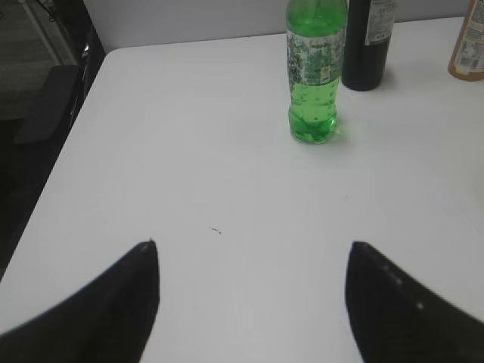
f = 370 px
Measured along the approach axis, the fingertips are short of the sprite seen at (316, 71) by 0.30m.
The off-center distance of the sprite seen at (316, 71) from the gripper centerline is 0.07m right.
